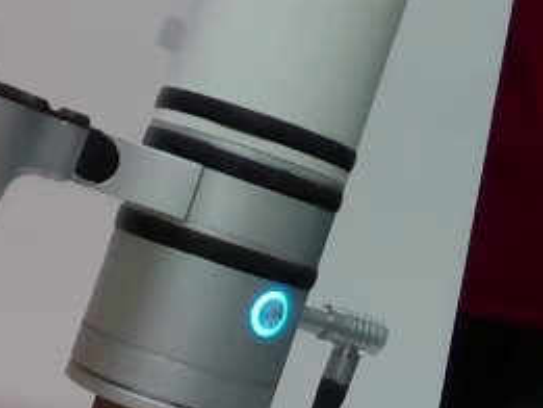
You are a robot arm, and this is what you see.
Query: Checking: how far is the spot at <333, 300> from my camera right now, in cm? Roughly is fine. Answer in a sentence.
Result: The camera sees the spot at <333, 300> at a depth of 83 centimeters.
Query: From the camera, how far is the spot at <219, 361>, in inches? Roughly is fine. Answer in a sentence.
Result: From the lens, the spot at <219, 361> is about 15 inches away.
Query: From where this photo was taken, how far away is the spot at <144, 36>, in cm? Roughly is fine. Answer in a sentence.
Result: The camera sees the spot at <144, 36> at a depth of 83 centimeters.
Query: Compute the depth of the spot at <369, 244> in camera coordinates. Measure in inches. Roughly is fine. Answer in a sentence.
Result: The spot at <369, 244> is at a depth of 32 inches.
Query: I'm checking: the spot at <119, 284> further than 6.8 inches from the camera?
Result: Yes.
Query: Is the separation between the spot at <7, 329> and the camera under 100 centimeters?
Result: Yes.
